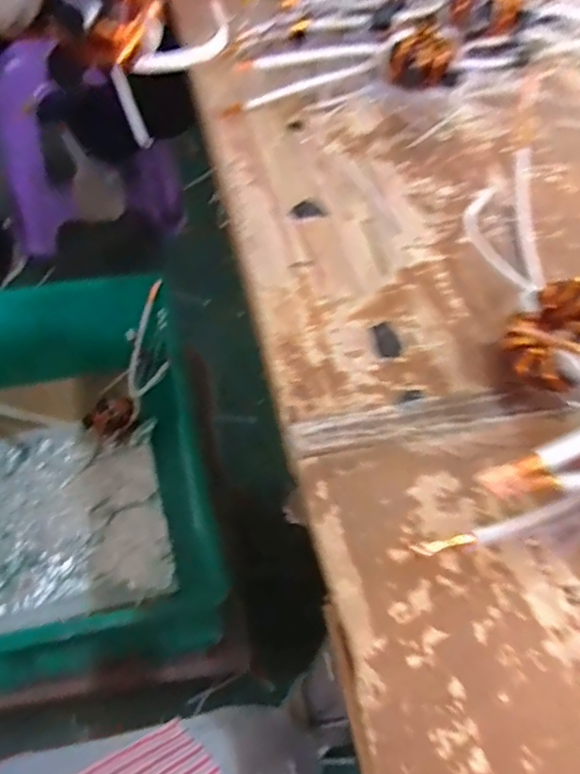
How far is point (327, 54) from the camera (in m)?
0.640
